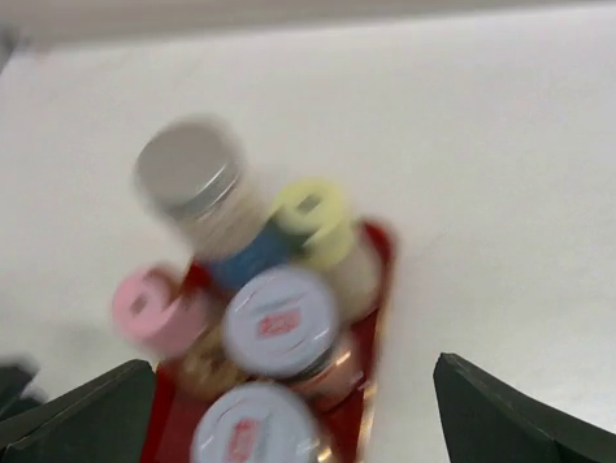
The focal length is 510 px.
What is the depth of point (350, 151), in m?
0.444
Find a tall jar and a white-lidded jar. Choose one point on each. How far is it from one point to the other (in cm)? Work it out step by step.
Tall jar: at (194, 180), depth ≈ 26.6 cm
White-lidded jar: at (263, 459), depth ≈ 24.8 cm
Gap across the image ≈ 14.5 cm
Depth gap = 26.6 − 24.8 = 1.8 cm
Distance = √(gap across the image² + depth gap²) = √(14.5² + 1.8²) = 14.6 cm
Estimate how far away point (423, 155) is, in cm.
42.3
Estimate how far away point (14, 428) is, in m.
0.093
